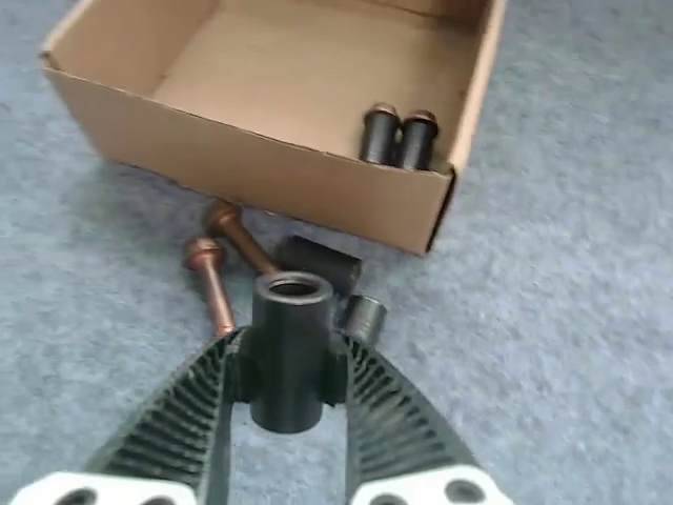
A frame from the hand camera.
What distance is the sleeve near x=289, y=316 from the camera at, in centimeters? Leave out the unit.
10.5
What distance is pixel x=657, y=265 from the camera at, in centimeters? Leave out the unit.
23.3
What distance is pixel x=534, y=47 from the camera at, in centimeters? Leave out the unit.
31.3
What distance is pixel x=331, y=188 from the camera at, in centimeters? Leave out the unit.
20.2
What distance is pixel x=39, y=280 from the camera at, in centimeters? Leave out the unit.
22.3
What distance is pixel x=24, y=460 from the camera at, in centimeters? Leave out the unit.
18.5
closest to cam between pixel x=172, y=425 and pixel x=24, y=421?
pixel x=172, y=425
